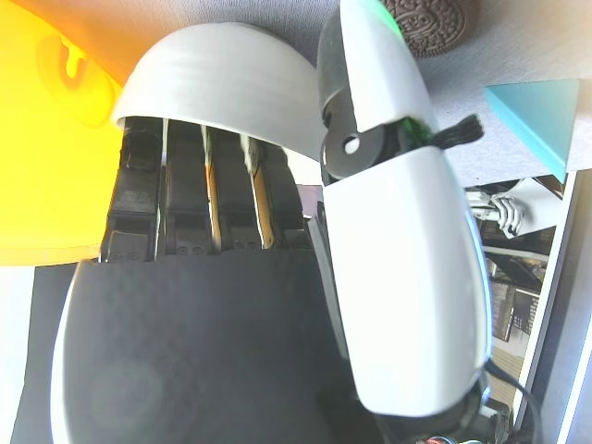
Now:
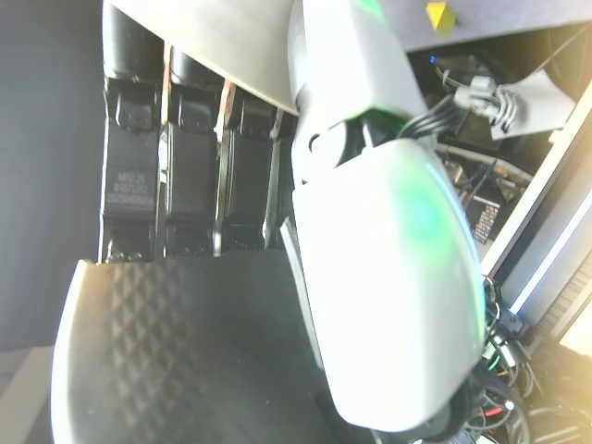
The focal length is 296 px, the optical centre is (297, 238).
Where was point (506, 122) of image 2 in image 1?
[511, 225]
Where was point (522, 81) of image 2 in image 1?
[513, 188]
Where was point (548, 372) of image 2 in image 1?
out of view
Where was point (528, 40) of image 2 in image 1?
hidden
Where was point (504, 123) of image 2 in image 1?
[510, 226]
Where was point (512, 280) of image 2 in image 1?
[543, 426]
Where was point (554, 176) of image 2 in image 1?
[551, 301]
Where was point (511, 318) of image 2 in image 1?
out of view
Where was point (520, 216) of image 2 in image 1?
[532, 346]
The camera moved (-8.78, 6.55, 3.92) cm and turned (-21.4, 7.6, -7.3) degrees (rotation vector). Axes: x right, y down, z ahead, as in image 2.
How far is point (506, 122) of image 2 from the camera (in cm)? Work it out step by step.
In image 1: (511, 225)
Lens distortion: too large to triangulate
Depth ≈ 100.1 cm
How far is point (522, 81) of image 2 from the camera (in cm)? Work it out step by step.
In image 1: (513, 188)
Lens distortion: too large to triangulate
Depth ≈ 91.9 cm
